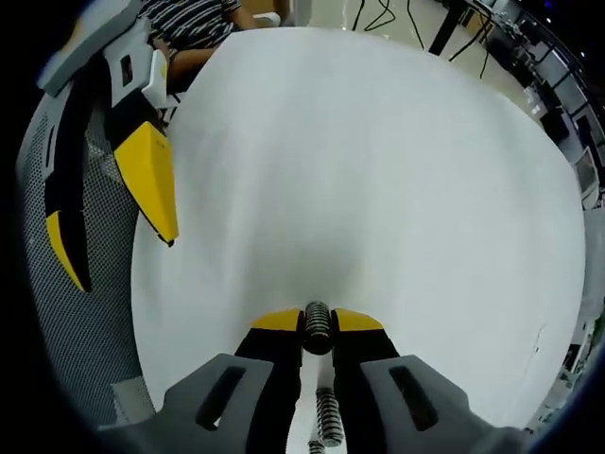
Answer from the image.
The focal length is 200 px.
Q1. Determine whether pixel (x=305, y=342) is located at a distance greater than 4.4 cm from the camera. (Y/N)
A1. Y

